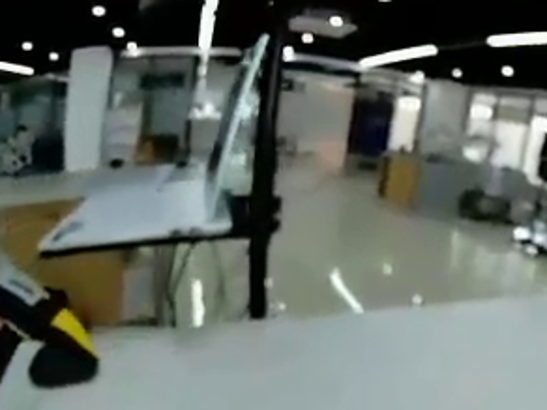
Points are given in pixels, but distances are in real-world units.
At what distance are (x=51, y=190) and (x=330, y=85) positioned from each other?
4.486 metres

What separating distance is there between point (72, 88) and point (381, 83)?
4461mm

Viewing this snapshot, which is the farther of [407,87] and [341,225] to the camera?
[407,87]

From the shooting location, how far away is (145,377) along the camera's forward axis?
1.420 feet

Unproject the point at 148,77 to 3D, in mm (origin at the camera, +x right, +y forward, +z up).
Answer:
(-1884, 5504, 1939)

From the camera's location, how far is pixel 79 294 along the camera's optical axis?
161.6cm

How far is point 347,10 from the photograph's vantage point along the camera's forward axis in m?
4.661

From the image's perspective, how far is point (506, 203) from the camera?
439.8cm

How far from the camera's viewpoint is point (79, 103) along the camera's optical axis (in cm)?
530.7

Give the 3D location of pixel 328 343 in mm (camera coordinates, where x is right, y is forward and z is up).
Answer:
(74, 518, -190)

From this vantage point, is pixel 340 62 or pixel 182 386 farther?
pixel 340 62

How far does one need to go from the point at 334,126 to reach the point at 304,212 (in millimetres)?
1808

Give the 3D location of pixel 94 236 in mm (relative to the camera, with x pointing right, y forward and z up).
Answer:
(-240, 494, -28)

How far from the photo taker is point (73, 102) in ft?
17.278

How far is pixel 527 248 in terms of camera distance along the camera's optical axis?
3.944 metres

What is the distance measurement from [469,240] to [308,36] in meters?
3.623

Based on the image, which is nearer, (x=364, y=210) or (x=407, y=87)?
(x=364, y=210)

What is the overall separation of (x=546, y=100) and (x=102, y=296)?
548.8 centimetres

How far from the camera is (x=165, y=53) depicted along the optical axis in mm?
5459

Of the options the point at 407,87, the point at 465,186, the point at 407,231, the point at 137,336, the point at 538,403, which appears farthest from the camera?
the point at 407,87

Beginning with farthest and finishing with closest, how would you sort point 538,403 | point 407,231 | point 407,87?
point 407,87 > point 407,231 > point 538,403

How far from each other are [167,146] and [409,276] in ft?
13.095

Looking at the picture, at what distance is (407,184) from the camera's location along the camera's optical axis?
4.720 metres
